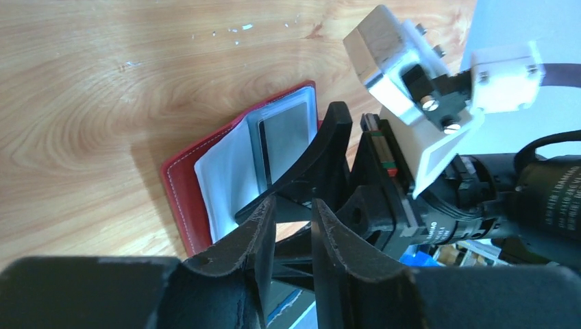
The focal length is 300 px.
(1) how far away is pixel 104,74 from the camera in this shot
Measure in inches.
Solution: The depth is 5.6 inches.
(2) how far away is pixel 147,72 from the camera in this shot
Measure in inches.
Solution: The depth is 6.2 inches.
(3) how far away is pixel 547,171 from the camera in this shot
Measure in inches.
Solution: The depth is 5.7 inches.
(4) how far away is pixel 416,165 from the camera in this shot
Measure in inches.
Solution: The depth is 5.4 inches.
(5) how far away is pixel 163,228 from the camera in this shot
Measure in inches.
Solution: The depth is 7.8 inches.
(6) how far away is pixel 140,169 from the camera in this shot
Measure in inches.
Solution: The depth is 6.8 inches.
